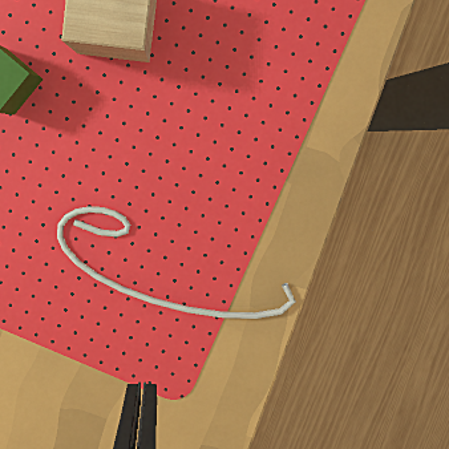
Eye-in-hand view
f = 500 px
Aligning the claw with the block at pixel 110,8 in the gripper's own frame takes 24 millimeters left and 147 millimeters up.
The jaws are nearer to one of point 296,87 and point 134,302, namely point 134,302.
The approach-axis offset between the TCP and the cube at pixel 0,79 is 143 millimeters.
The off-center distance of the cube at pixel 0,79 from the gripper centerline is 91 millimeters left.
